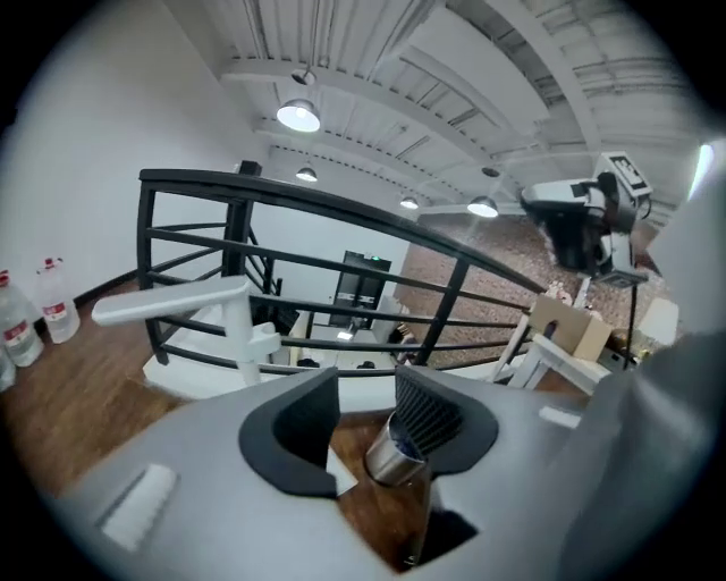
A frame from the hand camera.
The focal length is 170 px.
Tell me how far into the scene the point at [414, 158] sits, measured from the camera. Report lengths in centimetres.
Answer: It's about 336.0cm away.
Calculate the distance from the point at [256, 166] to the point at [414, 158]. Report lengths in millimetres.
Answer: Approximately 3585mm.
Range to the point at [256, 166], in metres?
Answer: Looks like 1.198m.
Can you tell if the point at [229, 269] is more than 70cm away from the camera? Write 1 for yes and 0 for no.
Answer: 1
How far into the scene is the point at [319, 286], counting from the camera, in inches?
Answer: That's 229.8in.
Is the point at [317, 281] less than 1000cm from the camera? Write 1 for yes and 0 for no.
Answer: 1
